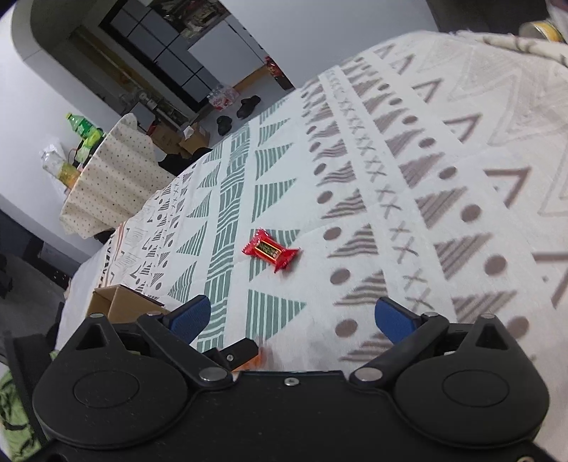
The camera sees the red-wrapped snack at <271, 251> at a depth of 27.7 cm.
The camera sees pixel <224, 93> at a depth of 225.3 cm.
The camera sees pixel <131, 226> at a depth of 73.4 cm.
